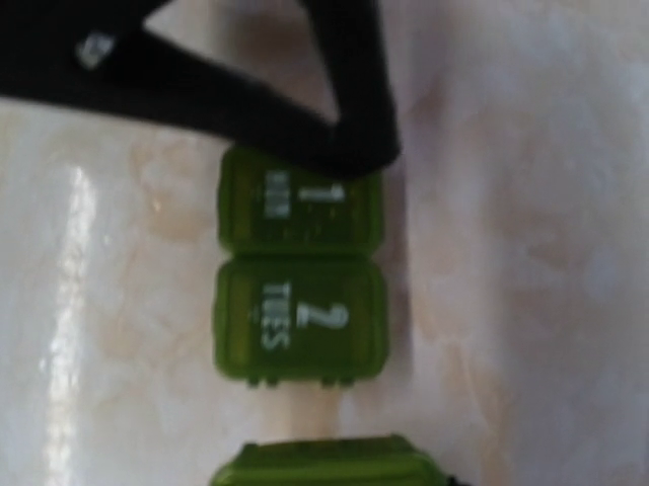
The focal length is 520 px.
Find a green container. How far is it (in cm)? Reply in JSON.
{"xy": [278, 208], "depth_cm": 12.5}
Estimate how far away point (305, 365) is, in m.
0.117
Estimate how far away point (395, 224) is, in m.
0.153
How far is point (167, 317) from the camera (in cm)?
14.1
